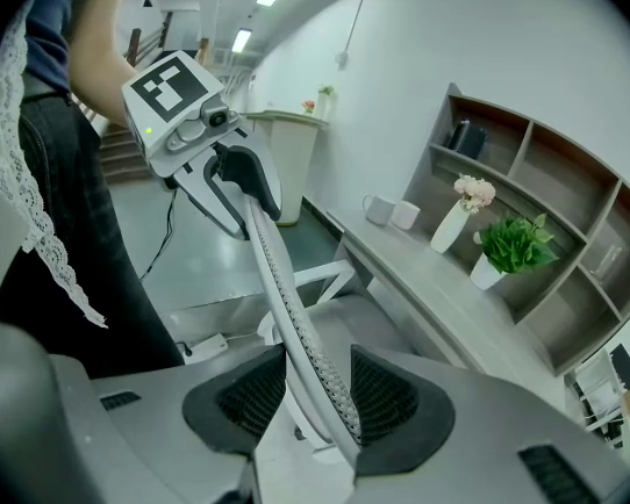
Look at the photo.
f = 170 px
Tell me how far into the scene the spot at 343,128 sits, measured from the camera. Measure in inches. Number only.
43.4
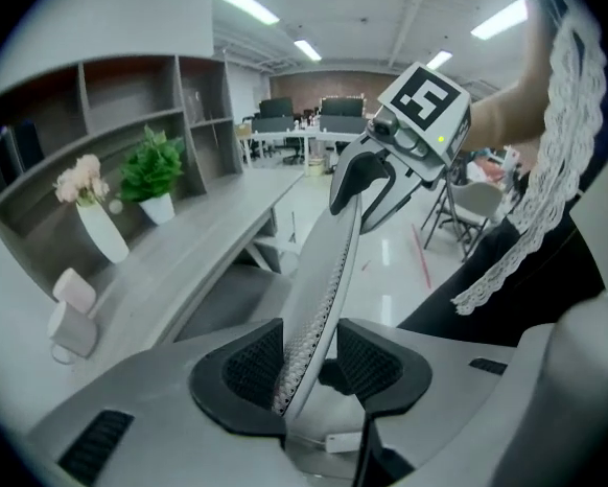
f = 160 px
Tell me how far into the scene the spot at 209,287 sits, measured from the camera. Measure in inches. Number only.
13.6
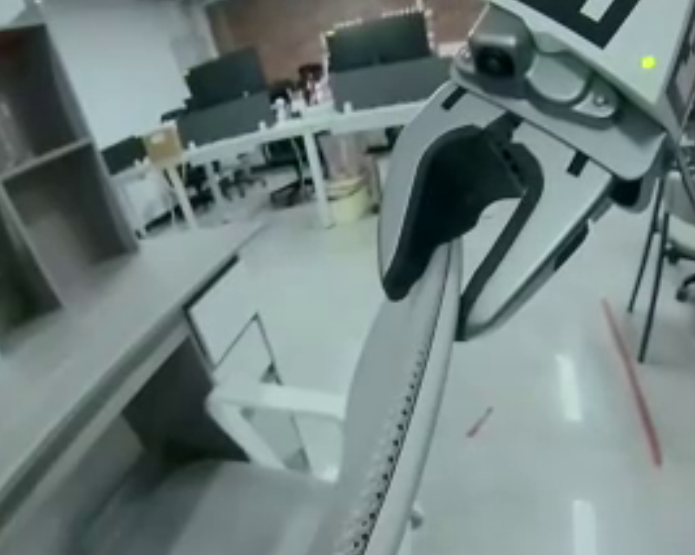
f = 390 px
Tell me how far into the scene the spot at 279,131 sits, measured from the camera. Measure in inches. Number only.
106.1
